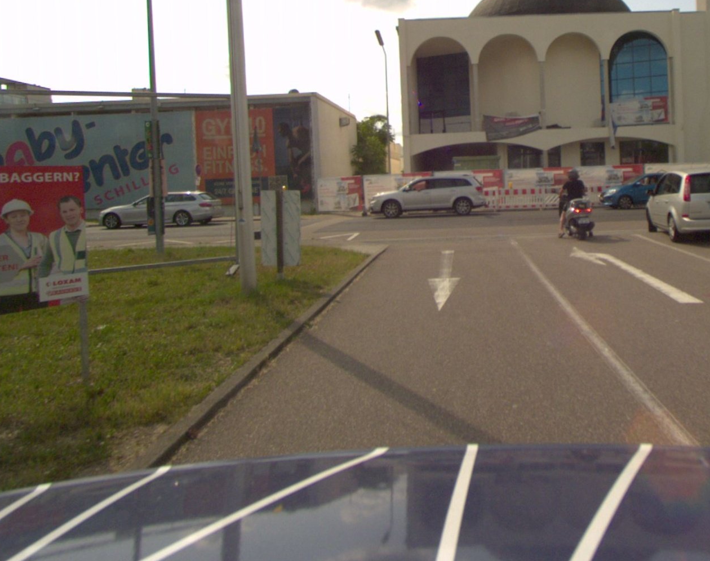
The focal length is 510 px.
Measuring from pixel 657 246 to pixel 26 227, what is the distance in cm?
1053

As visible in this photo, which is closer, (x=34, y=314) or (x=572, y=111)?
(x=34, y=314)

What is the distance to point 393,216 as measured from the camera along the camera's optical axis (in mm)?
20840

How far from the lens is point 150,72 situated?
12.0 meters

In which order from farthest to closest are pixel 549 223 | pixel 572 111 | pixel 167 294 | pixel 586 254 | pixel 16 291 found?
pixel 572 111 > pixel 549 223 > pixel 586 254 > pixel 167 294 > pixel 16 291

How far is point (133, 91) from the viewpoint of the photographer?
46794 mm

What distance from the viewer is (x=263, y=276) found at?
8.09 metres

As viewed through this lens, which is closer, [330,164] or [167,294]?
[167,294]

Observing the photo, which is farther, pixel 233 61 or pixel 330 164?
pixel 330 164

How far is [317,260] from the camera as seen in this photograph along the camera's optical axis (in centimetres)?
1091

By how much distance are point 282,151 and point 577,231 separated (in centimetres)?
2572

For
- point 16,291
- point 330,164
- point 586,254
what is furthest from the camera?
point 330,164

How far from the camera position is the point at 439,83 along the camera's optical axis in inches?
1429

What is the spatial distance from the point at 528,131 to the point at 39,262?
30.2 metres

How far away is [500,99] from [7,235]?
33.5 metres

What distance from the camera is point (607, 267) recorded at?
8350 mm

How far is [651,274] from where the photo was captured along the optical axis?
24.8 feet

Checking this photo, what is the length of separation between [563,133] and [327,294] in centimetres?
2705

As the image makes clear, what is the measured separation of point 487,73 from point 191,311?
32899 mm

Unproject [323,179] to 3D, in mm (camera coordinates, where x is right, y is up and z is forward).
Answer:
(-1667, 6413, 33146)

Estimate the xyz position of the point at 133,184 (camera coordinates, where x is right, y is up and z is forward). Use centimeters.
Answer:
(-1338, 635, 3604)

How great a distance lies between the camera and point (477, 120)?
30506 mm

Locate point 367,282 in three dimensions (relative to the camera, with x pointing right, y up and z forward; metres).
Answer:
(0.30, -0.01, 8.83)
